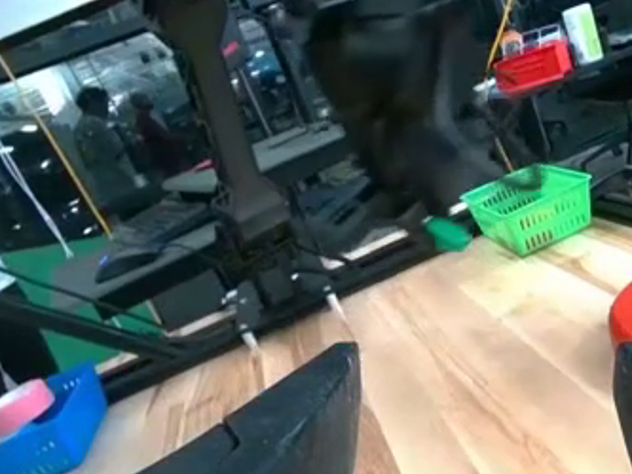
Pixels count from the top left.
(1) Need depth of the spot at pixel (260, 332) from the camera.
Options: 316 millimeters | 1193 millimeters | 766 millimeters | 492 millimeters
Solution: 766 millimeters
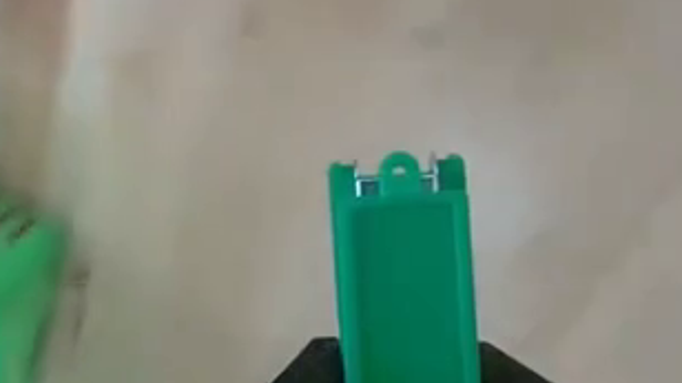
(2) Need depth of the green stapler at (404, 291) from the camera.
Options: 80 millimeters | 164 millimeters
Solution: 80 millimeters
